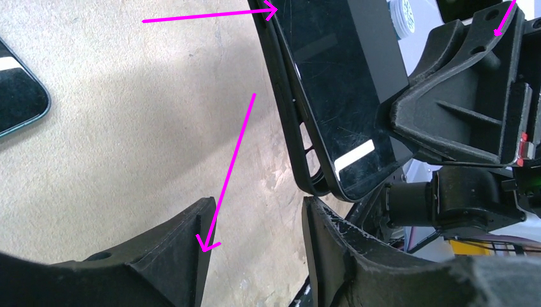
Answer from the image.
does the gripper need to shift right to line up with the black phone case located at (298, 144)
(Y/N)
Y
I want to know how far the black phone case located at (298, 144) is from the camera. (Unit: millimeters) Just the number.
120
